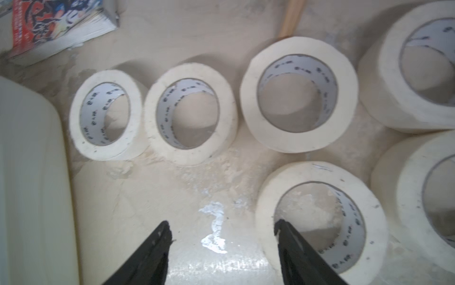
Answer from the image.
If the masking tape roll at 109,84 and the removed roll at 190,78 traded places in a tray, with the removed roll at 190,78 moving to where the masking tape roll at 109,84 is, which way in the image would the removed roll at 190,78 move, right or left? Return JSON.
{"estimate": "left"}
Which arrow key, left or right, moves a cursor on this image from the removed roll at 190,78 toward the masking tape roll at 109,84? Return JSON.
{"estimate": "left"}
